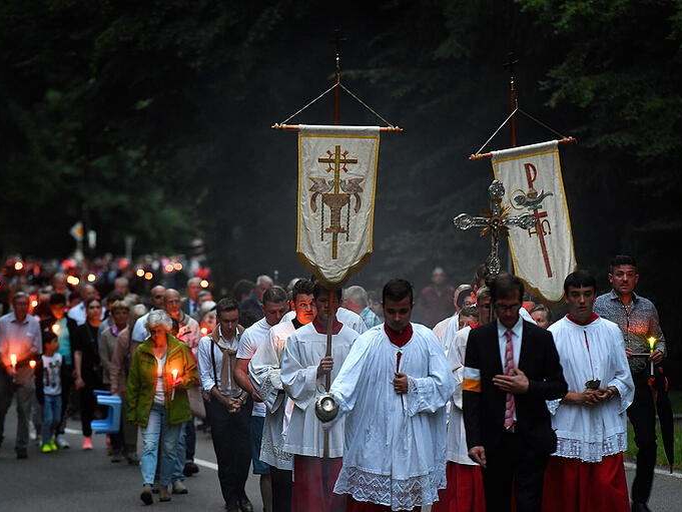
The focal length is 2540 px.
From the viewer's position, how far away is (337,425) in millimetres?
17549

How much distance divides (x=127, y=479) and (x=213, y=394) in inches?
192

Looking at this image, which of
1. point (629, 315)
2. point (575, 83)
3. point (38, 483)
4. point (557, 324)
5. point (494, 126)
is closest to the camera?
point (557, 324)

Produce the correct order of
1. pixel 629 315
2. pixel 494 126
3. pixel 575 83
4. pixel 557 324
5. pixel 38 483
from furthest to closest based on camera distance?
pixel 494 126
pixel 575 83
pixel 38 483
pixel 629 315
pixel 557 324

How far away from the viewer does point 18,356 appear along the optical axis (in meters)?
30.3

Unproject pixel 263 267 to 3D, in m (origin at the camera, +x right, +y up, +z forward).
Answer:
(-1.70, -0.24, 55.79)

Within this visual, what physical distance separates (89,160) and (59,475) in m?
32.3

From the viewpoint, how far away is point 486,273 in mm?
21960

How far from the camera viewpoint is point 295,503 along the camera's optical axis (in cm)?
1756

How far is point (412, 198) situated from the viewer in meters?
44.4

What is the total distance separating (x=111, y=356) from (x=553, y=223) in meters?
9.57

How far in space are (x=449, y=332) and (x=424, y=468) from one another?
4.95m

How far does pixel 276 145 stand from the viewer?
173 ft

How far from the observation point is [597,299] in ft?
67.7

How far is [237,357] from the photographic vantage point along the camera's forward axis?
20474 millimetres

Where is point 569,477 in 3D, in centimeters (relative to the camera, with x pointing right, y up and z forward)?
(149, -145, 1663)

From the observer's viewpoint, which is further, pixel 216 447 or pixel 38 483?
pixel 38 483

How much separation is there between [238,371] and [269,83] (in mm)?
28673

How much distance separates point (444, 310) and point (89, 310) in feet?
20.6

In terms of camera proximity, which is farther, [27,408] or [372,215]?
[27,408]

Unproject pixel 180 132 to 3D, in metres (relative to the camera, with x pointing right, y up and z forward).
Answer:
(-3.47, 2.67, 54.89)

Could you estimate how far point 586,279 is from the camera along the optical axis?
1675cm

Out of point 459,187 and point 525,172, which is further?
point 459,187
